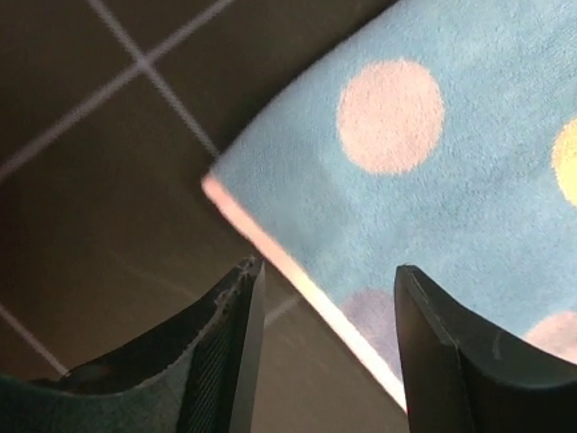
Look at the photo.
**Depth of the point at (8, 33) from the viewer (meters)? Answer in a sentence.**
The point at (8, 33) sits 0.192 m from the camera.

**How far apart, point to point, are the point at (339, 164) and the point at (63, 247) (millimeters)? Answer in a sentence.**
Taking depth into account, the point at (339, 164) and the point at (63, 247) are 111 mm apart.

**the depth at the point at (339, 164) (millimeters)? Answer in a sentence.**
In this image, the depth of the point at (339, 164) is roughly 195 mm.

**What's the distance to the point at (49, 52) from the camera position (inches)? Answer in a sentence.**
The point at (49, 52) has a depth from the camera of 7.7 in.

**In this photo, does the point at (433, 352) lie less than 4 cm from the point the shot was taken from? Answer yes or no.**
No.

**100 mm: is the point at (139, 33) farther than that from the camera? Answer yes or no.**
Yes.

